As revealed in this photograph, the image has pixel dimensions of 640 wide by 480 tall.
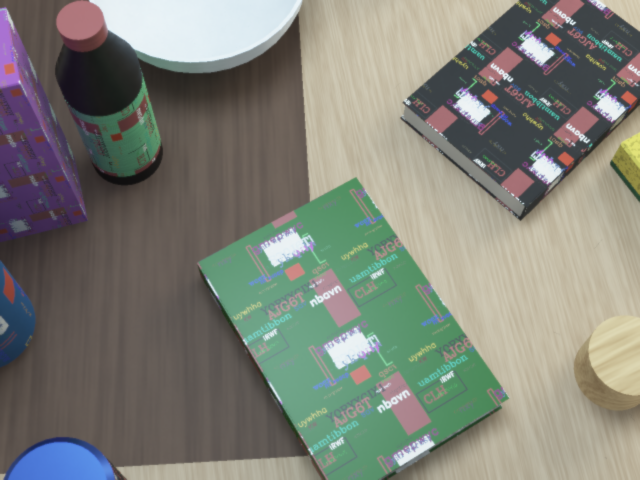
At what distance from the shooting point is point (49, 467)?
0.559 meters

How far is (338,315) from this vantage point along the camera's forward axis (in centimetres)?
69.7

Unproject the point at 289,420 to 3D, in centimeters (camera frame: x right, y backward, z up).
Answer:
(-2.1, -67.7, -12.4)

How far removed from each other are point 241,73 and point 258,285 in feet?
0.660

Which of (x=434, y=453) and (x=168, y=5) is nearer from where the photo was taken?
(x=434, y=453)

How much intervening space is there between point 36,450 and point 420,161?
37.3 cm

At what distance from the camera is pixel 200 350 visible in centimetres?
71.5

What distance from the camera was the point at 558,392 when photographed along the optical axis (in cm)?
70.5

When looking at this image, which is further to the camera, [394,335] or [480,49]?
[480,49]

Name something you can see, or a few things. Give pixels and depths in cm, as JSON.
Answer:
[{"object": "book", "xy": [350, 337], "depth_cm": 69.1}]

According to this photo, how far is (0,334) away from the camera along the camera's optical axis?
663mm

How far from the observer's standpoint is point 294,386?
676 mm

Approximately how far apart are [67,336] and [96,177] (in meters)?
0.131

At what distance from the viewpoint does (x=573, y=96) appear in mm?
776

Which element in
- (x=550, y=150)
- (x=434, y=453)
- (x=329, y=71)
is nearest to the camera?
(x=434, y=453)

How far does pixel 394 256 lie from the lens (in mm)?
716

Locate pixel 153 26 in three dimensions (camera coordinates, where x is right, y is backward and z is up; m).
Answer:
(-0.139, -0.823, 0.179)

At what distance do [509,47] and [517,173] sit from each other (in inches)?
4.52
